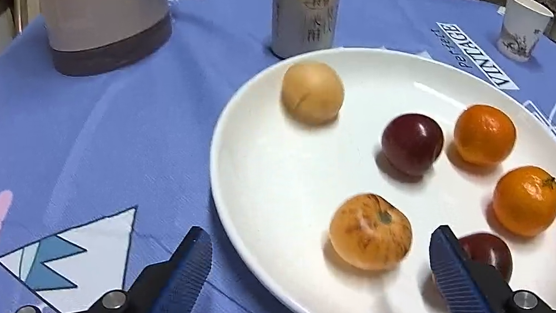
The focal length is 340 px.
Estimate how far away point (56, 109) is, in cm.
24.7
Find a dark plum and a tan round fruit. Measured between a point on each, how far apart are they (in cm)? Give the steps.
Dark plum: at (412, 143), depth ≈ 20.4 cm
Tan round fruit: at (312, 93), depth ≈ 23.6 cm
Difference in the image plane ≈ 7.1 cm
Depth difference = 23.6 - 20.4 = 3.2 cm
Distance = √(difference in the image plane² + depth difference²) = √(7.1² + 3.2²) = 7.8 cm
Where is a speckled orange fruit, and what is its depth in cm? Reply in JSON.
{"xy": [370, 232], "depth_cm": 15.0}
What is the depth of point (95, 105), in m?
0.257
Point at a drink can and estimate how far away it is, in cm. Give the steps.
Position in the image: (305, 18)
Edge pixels: (272, 10), (337, 13)
Apparent size = √((337 - 272)² + (13 - 10)²) = 65 px
Physical size ≈ 6.2 cm
Distance = focal length × physical size / apparent size = 340 × 6.2 / 65 = 32.4 cm
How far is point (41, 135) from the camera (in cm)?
22.0
